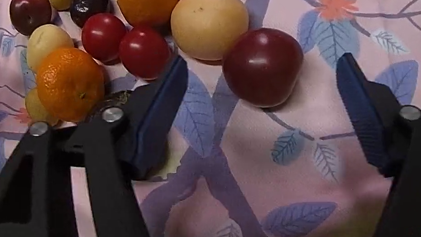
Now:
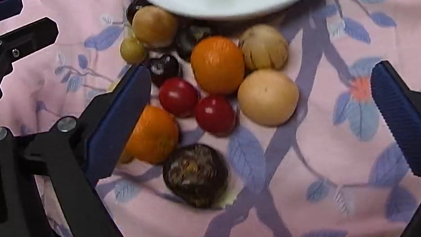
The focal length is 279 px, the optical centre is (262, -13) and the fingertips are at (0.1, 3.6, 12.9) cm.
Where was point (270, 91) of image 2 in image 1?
[207, 10]
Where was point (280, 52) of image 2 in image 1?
out of view
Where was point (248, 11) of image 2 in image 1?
out of view
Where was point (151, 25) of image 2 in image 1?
out of view
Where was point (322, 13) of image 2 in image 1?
out of view
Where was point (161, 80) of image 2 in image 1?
[84, 19]
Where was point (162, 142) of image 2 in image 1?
[81, 91]
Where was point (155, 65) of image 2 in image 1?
[79, 3]
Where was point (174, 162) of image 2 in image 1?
[94, 115]
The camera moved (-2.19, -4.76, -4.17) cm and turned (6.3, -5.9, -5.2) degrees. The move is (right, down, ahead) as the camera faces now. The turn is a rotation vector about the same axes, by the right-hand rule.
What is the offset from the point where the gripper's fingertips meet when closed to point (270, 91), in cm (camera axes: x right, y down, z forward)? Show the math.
In image 1: (207, 10)
Lens distortion: too large to triangulate
Estimated depth ≈ 19.1 cm
Right of the camera ≈ 0.6 cm
Down from the camera ≈ 7.4 cm
Offset = (right, down, depth) - fingertips = (0.6, 7.4, 19.1) - (0.1, 3.6, 12.9) = (0.5, 3.8, 6.2) cm
If I closed now, would that point be between the fingertips? no
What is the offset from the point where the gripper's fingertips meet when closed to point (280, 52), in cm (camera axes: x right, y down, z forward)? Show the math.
In image 1: out of view, so can't triangulate
Estimated depth ≈ 22.0 cm
Right of the camera = (x - centre x) * depth / focal length = (280 - 262) * 22.0 / 279 = 1.4 cm
Down from the camera = (y - centre y) * depth / focal length = (52 - (-13)) * 22.0 / 279 = 5.1 cm
Offset = (right, down, depth) - fingertips = (1.4, 5.1, 22.0) - (0.1, 3.6, 12.9) = (1.3, 1.5, 9.1) cm
If I closed now, would that point be between the fingertips? no
